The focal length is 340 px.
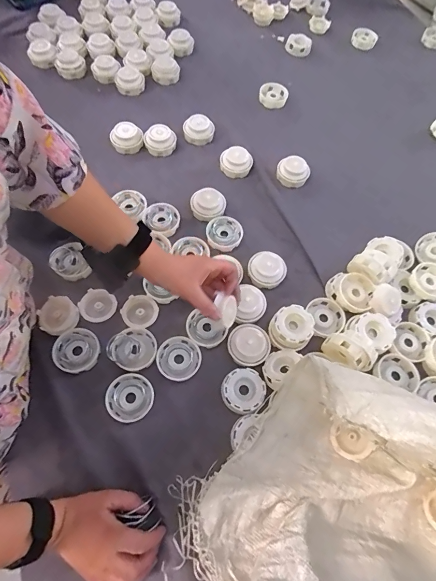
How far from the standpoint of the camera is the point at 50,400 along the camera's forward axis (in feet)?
1.497

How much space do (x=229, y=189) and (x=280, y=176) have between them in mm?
100

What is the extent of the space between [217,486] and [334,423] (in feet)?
0.542

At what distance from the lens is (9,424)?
0.394 meters

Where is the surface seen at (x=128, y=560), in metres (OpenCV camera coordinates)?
(-0.095, 0.287, 0.356)

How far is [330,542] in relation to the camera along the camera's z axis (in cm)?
37.6

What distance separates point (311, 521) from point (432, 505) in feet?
0.557

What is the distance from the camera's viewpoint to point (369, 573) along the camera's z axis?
0.355 metres

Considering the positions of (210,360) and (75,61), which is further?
(75,61)

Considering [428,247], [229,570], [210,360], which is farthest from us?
[428,247]

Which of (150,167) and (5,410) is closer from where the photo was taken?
(5,410)

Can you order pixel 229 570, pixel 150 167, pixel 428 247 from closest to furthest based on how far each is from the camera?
pixel 229 570 < pixel 428 247 < pixel 150 167

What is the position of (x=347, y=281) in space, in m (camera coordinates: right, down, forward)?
(0.205, -0.014, 0.536)

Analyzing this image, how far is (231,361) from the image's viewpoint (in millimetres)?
493

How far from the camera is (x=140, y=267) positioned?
41.9 centimetres

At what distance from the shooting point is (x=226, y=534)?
38.6 centimetres

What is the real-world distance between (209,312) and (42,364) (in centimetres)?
24.8

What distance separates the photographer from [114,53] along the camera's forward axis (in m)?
0.751

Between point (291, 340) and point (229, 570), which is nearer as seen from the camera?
point (229, 570)

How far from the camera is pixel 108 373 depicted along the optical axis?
0.472 metres

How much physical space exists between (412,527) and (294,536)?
16.1 cm

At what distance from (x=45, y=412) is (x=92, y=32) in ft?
2.674

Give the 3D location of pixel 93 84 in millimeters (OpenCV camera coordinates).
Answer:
(-269, -444, 735)
